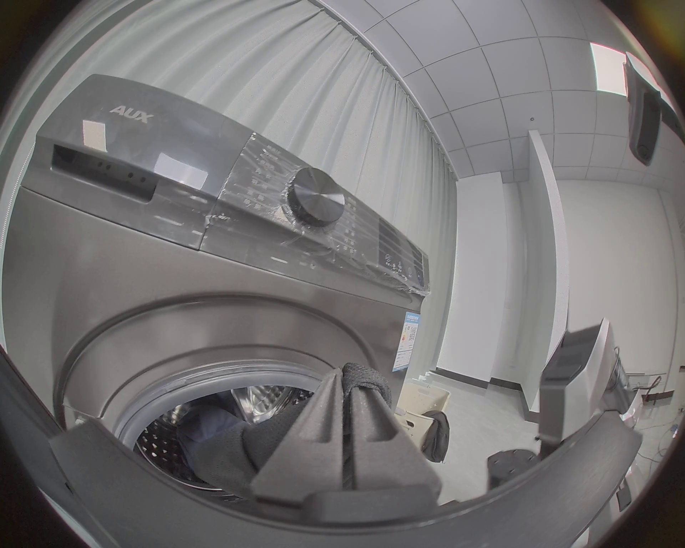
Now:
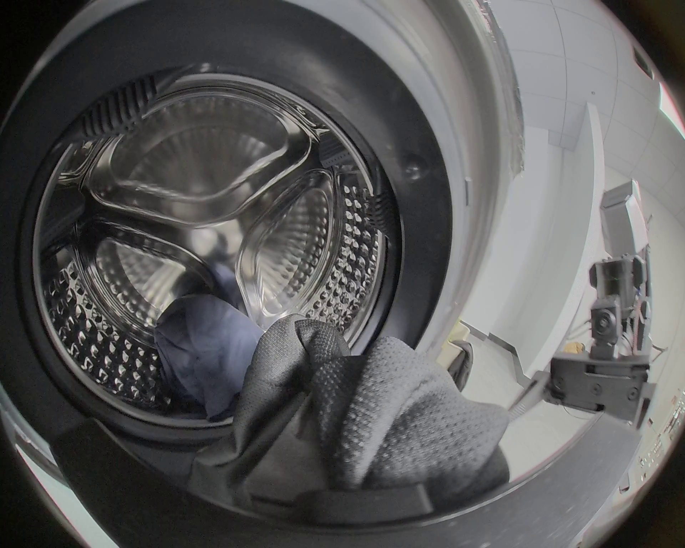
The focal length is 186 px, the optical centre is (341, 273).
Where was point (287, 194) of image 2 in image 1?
hidden
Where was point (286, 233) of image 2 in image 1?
hidden
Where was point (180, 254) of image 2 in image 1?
hidden
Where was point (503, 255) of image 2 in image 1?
[484, 302]
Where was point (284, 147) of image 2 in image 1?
hidden
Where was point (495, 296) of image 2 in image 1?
[486, 342]
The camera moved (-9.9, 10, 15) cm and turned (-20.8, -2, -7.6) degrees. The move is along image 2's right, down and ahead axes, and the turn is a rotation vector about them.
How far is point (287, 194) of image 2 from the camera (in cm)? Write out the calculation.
In image 1: hidden, so can't triangulate
Estimated depth ~ 31.9 cm
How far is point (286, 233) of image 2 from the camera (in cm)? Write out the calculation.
In image 1: hidden, so can't triangulate
Estimated depth ~ 36.2 cm
